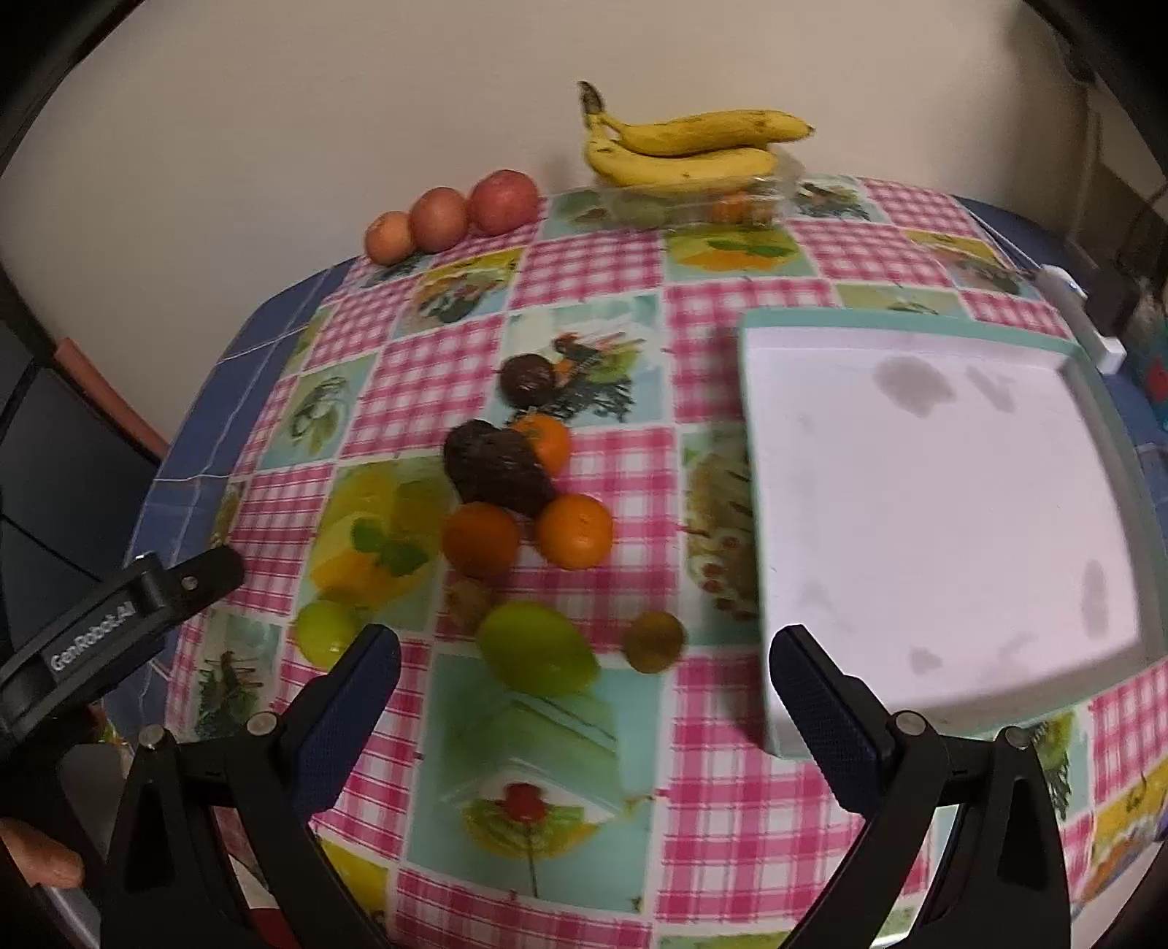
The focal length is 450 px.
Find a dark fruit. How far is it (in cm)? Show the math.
Location: (501, 467)
Edge pixels: (490, 504), (511, 427)
Size in pixels = √((511 - 490)² + (504 - 427)²) = 80 px
Real size ≈ 3.7 cm
Distance from the camera = focal length · real size / size in pixels = 450 · 3.7 / 80 = 20.8 cm
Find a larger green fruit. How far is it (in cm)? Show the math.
Location: (536, 649)
Edge pixels: (494, 609), (577, 693)
Size in pixels = √((577 - 494)² + (693 - 609)²) = 118 px
Real size ≈ 4.9 cm
Distance from the camera = focal length · real size / size in pixels = 450 · 4.9 / 118 = 18.7 cm
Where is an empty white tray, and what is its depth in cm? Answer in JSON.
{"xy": [912, 511], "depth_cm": 18.0}
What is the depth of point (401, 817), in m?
0.168
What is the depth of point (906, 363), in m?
0.218
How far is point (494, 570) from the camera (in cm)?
20.9
